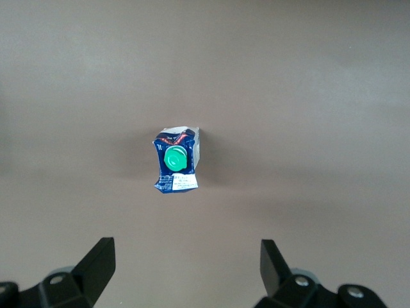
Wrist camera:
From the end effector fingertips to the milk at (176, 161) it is 7.4in.
